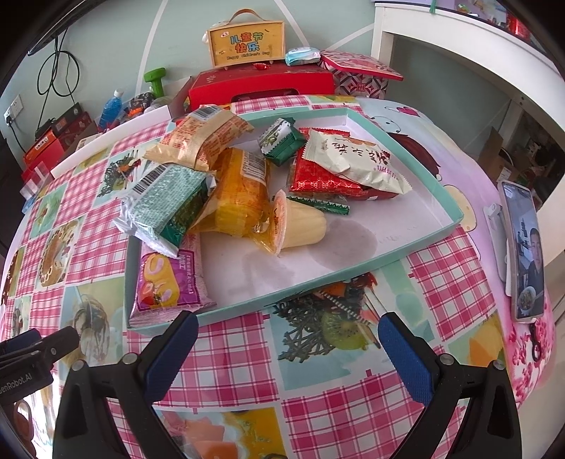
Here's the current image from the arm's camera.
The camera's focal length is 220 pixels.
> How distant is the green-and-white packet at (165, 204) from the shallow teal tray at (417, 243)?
It's about 7.2 in.
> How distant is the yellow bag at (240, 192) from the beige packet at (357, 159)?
It's about 3.6 in.
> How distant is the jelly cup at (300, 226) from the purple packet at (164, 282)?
It's about 4.0 in.
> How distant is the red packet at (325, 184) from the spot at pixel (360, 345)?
It's about 4.9 in.
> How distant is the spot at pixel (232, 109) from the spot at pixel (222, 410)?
It's about 15.5 in.
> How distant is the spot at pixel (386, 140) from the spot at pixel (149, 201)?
It's about 10.1 in.
